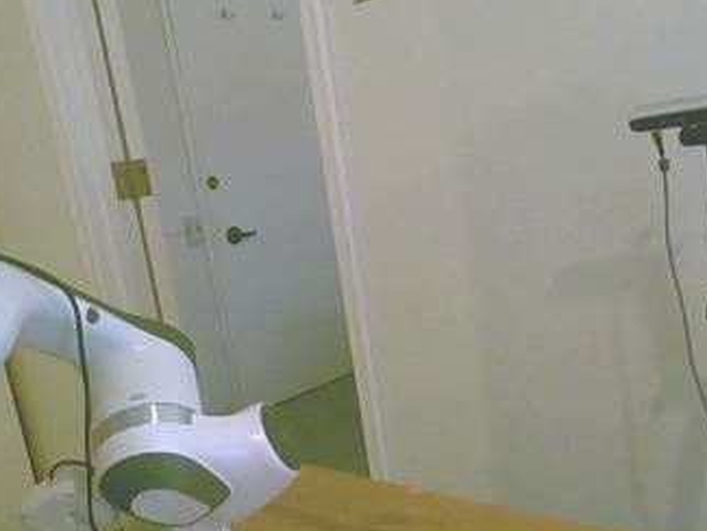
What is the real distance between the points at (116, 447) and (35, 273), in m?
0.148
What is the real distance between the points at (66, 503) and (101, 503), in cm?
3.1
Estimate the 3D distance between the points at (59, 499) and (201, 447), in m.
0.177
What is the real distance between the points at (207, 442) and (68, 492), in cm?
16.8
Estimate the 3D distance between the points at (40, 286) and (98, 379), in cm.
11.5
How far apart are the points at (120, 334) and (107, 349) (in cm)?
1.7
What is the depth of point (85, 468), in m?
0.795
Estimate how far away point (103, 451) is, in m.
0.696
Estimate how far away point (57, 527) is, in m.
0.811
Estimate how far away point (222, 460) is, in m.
0.725
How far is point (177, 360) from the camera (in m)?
0.755
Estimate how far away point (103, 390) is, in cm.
72.6
